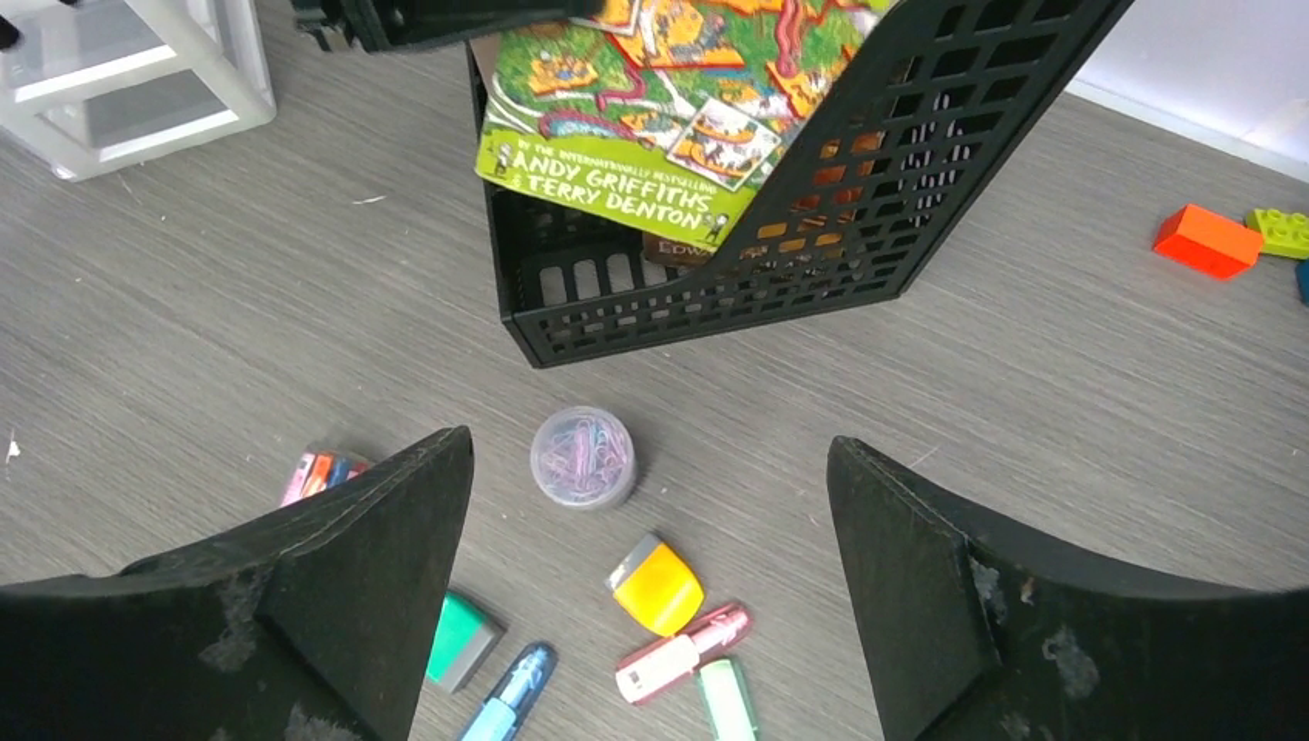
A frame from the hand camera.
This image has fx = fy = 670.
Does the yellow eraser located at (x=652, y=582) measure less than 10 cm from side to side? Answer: Yes
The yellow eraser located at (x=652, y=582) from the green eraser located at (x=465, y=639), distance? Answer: Approx. 11.4 cm
